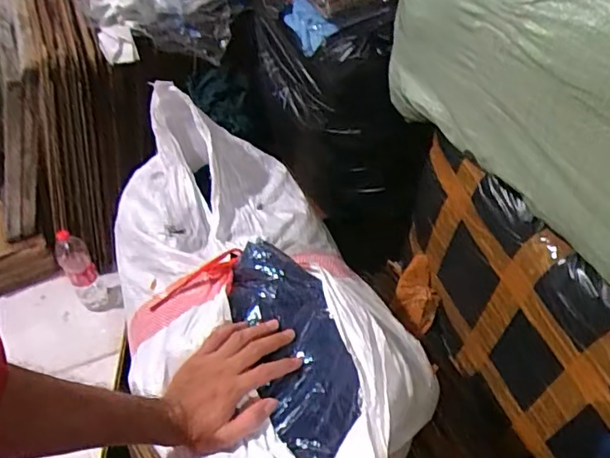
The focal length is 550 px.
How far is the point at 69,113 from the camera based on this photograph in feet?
4.918

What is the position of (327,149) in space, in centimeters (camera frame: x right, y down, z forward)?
(4.6, -16.3, 113.1)

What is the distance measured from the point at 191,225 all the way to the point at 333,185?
0.435 m

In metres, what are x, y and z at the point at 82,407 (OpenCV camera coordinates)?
(-0.216, 0.173, 0.536)

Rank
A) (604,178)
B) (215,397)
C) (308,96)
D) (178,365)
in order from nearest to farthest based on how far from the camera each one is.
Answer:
(604,178) → (215,397) → (178,365) → (308,96)

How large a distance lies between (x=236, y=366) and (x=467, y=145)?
39.7 centimetres

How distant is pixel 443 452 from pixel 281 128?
706 mm

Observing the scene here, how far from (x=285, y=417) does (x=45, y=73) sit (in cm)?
121.7

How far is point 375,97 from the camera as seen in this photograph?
3.221ft

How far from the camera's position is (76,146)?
1.581 meters

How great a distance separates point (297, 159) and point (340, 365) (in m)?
0.650

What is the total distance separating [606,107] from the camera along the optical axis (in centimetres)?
51.3

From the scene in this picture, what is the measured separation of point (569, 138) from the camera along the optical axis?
1.839 feet

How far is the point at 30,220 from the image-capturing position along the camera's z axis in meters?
1.752

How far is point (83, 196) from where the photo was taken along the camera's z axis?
168.4 cm

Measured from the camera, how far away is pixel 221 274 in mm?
735

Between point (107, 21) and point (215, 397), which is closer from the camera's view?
point (215, 397)

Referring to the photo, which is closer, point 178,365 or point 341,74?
point 178,365

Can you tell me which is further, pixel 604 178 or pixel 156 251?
pixel 156 251

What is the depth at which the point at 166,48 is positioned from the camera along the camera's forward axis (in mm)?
1342

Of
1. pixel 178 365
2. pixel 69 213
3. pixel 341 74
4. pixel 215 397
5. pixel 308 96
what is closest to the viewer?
pixel 215 397

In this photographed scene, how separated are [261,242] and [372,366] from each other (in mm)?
253

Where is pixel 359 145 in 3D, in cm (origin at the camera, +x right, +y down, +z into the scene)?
(10.8, -16.3, 108.7)
